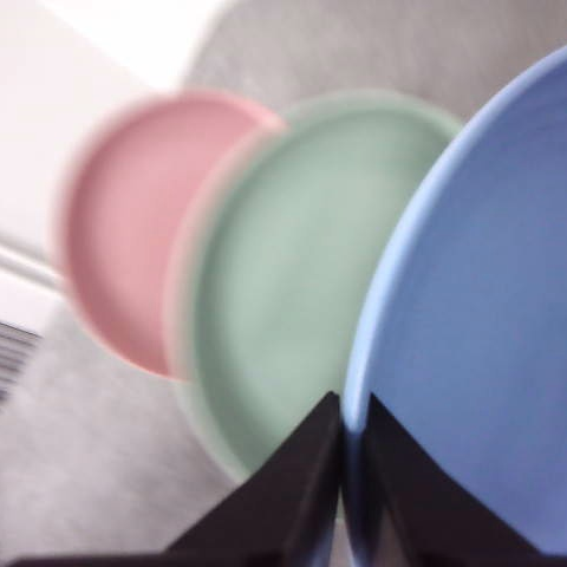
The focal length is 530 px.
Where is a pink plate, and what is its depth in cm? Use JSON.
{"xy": [150, 165], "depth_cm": 35.7}
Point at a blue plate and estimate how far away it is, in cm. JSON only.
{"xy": [535, 336], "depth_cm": 16.0}
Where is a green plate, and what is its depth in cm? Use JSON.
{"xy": [284, 259], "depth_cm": 24.1}
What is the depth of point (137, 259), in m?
0.37
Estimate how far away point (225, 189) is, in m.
0.22
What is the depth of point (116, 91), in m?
1.39
